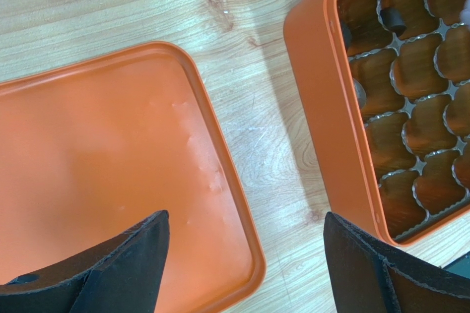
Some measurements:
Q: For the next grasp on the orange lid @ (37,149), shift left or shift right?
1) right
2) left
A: 2) left
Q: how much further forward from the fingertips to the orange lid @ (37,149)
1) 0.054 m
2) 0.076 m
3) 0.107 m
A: 1) 0.054 m
